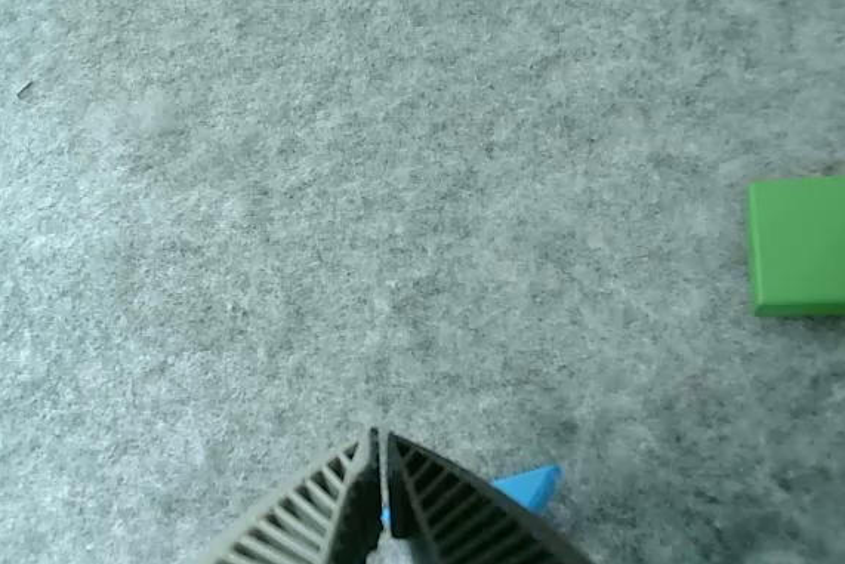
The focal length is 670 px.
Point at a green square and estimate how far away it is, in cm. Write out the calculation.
Pixel: (832, 261)
Endpoints: (832, 177), (835, 315)
Size in the image = sqrt((835 - 832)^2 + (315 - 177)^2) = 138 px
Physical size ≈ 3.4 cm
Distance from the camera = focal length * physical size / size in the image = 670 * 3.4 / 138 = 16.5 cm
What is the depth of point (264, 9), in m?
0.260
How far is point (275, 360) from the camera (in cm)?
20.6
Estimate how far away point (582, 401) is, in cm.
17.4
